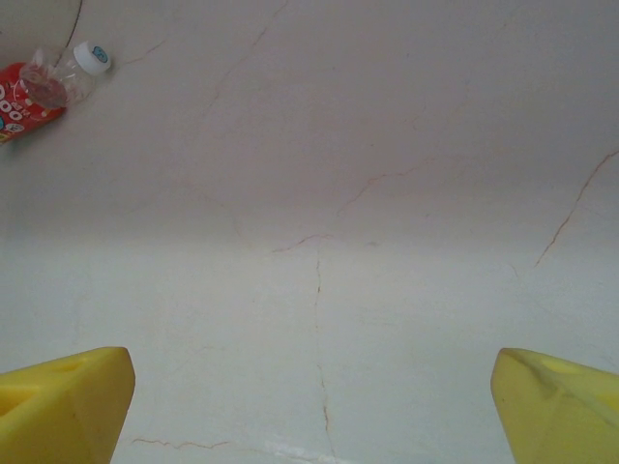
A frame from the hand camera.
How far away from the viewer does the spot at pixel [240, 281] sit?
It's roughly 27.3 centimetres from the lens.

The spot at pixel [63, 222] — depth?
I'd say 39.4 centimetres.

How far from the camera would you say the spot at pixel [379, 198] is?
23.5 centimetres or so.

